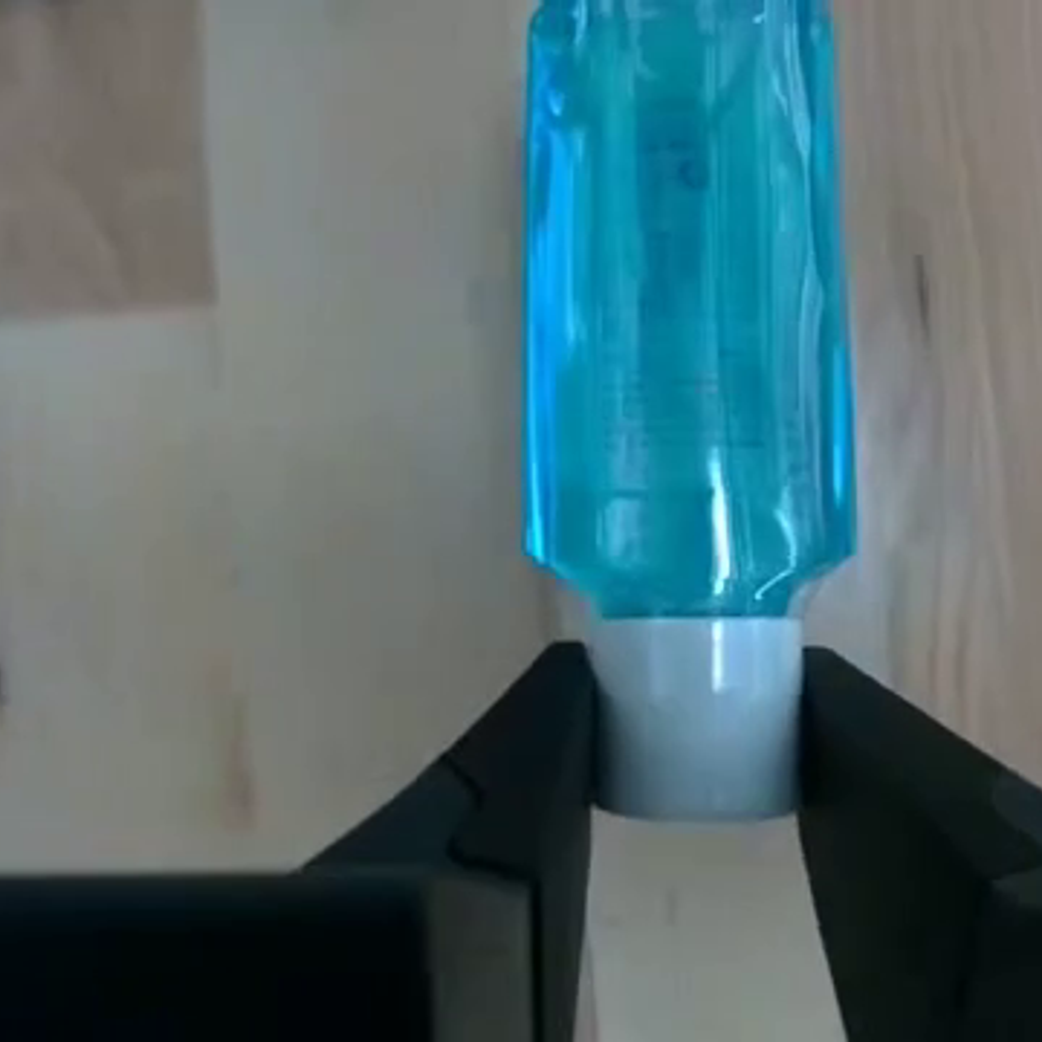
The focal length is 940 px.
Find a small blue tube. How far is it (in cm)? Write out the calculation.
Pixel: (684, 305)
Endpoints: (528, 409), (852, 409)
Apparent size = 852 - 528 = 324 px
True size ≈ 3.5 cm
Distance from the camera = focal length · true size / apparent size = 940 · 3.5 / 324 = 10.2 cm
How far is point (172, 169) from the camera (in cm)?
12.9
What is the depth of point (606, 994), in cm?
12.6
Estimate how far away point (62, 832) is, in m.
0.125
